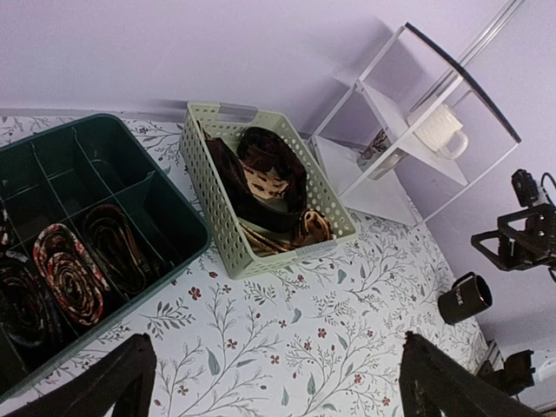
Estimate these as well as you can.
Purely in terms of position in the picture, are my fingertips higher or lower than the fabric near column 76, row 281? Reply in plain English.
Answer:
The fingertips are lower in the picture.
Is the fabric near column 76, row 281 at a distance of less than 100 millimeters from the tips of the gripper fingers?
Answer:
no
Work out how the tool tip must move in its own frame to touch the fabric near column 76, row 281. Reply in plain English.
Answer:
Measured from the fingertips in gripper coordinates, the fabric near column 76, row 281 lies 198 millimeters to the left, 86 millimeters down and 122 millimeters forward.
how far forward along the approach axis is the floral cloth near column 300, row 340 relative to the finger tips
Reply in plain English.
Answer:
205 millimeters.
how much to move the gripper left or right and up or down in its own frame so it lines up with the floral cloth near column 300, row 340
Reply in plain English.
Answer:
Move the gripper 34 millimeters to the right and 253 millimeters down.
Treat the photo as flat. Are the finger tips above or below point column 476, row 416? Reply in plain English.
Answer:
In the photo, the finger tips are above point column 476, row 416.
